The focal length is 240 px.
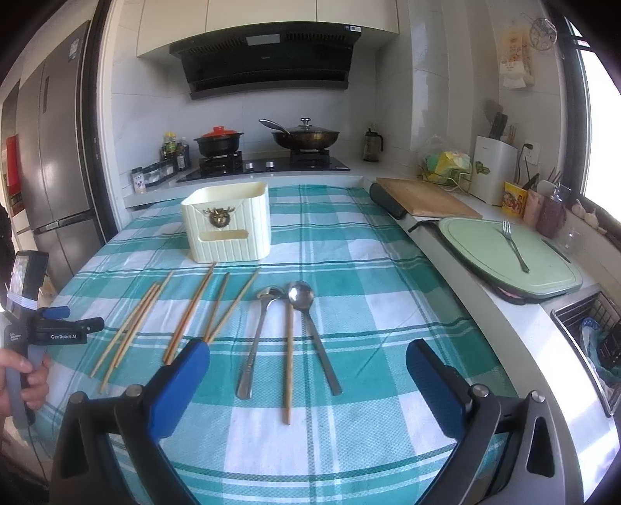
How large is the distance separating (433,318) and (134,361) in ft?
1.407

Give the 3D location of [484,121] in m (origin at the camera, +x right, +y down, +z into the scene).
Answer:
(0.709, -0.589, 0.609)

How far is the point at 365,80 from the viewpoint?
1.047 m

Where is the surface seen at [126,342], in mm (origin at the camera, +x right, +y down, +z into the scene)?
(-265, 108, 265)

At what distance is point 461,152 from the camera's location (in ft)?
2.244

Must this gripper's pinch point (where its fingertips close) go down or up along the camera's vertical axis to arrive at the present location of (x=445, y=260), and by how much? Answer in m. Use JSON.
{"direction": "up", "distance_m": 0.052}

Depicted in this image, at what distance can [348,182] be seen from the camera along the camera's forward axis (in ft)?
2.790

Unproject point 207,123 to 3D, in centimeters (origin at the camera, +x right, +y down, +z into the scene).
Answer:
(-59.1, -86.6, 113.8)

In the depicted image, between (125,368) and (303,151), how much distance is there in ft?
3.489

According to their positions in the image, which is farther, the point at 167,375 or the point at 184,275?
the point at 184,275

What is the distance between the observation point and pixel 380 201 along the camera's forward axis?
0.663 metres

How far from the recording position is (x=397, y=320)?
0.314m

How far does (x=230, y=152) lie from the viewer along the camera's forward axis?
1.009 metres

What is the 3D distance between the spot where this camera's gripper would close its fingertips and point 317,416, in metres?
0.135

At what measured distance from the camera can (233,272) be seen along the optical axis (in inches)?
16.36

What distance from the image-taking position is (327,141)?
0.957 metres

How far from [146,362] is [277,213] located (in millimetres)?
508

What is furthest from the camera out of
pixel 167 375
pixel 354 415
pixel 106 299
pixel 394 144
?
pixel 394 144

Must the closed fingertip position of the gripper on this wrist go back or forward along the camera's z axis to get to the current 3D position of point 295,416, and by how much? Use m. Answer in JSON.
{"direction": "forward", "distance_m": 0.077}

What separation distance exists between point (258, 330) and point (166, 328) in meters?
0.140

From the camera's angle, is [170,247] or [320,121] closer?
[170,247]

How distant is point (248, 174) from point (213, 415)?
0.875 m

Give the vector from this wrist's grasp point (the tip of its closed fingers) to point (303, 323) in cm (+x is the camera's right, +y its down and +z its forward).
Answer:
(-0.5, 3.7, 18.8)

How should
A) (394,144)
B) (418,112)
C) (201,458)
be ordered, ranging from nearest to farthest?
(201,458), (418,112), (394,144)

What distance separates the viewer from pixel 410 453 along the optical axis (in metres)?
0.159

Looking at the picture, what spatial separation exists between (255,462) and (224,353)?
142mm

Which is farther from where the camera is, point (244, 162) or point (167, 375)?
point (244, 162)
